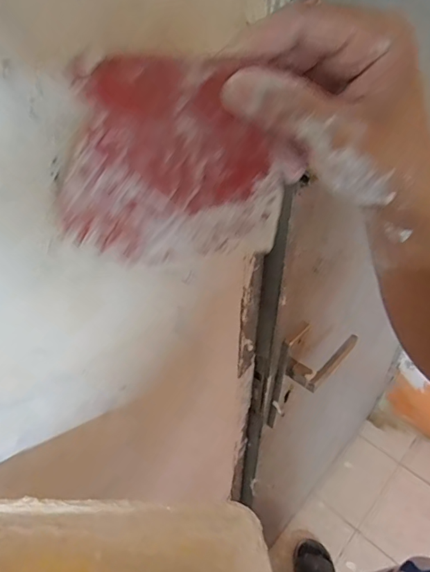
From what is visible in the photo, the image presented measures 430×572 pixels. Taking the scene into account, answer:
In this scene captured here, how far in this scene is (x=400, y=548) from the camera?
4.801 ft

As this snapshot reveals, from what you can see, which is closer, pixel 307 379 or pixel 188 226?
pixel 188 226

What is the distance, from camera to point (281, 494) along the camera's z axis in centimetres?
151.5

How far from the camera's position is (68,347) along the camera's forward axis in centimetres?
32.2

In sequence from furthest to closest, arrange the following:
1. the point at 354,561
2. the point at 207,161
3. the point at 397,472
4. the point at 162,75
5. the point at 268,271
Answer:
1. the point at 397,472
2. the point at 354,561
3. the point at 268,271
4. the point at 207,161
5. the point at 162,75

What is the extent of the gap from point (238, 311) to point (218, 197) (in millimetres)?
266

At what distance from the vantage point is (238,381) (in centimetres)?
60.7

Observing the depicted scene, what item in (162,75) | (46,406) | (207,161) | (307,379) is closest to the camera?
(162,75)

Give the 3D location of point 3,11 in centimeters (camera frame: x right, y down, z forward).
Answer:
(-8.8, -11.4, 18.8)

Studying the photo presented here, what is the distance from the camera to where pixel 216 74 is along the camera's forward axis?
0.21m

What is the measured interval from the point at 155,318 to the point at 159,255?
0.13 m

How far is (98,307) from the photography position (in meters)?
0.32

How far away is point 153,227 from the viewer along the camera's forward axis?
0.24 metres

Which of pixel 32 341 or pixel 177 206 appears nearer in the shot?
pixel 177 206

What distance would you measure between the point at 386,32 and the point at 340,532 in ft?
5.28

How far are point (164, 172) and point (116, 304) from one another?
12.8cm

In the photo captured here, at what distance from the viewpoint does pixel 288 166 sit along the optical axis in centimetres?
25.1

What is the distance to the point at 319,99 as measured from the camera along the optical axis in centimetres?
21.3

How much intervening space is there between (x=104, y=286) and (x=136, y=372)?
119 millimetres

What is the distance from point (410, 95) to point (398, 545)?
1634 mm

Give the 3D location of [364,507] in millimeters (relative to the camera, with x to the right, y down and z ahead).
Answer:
(504, 747, 1535)

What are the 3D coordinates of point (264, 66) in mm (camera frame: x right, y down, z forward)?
(23, -102, 211)
